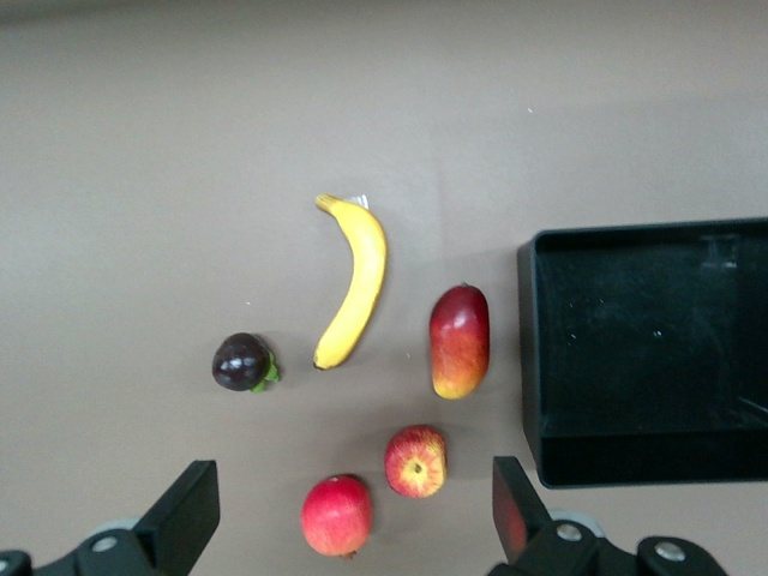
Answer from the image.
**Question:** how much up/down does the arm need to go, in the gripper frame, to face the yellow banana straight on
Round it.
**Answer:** Up 5 cm.

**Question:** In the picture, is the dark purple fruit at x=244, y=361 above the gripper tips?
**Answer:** Yes.

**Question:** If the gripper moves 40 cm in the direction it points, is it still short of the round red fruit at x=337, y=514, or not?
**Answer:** No.

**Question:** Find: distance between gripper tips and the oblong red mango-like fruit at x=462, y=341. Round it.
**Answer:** 32 cm.

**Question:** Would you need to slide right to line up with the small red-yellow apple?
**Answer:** Yes.

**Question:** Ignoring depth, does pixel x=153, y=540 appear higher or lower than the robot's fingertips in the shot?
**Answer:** Lower.

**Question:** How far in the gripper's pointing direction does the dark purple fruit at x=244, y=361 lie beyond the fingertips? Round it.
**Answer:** 31 cm.

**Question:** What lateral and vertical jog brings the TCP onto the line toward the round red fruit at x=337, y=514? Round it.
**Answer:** Left 4 cm, down 20 cm.

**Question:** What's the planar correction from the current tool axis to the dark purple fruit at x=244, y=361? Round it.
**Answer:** Left 14 cm, down 4 cm.

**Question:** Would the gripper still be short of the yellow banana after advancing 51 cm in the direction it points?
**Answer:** No.

